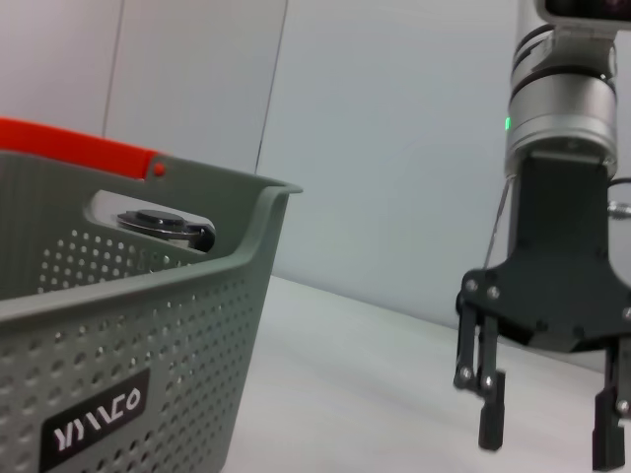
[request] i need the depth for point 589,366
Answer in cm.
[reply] 80.2 cm
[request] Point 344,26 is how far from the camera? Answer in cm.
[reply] 89.7 cm
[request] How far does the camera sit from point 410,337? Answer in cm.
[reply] 77.3 cm
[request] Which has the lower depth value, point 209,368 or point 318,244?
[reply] Point 209,368
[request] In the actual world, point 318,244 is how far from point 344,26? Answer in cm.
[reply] 33.0 cm
